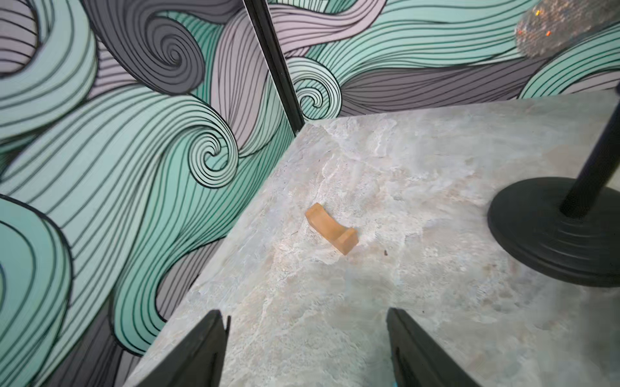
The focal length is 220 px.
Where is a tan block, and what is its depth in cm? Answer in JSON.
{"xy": [331, 229], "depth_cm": 29.0}
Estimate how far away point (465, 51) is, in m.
0.378
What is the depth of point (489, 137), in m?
0.332
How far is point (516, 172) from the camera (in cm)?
27.7
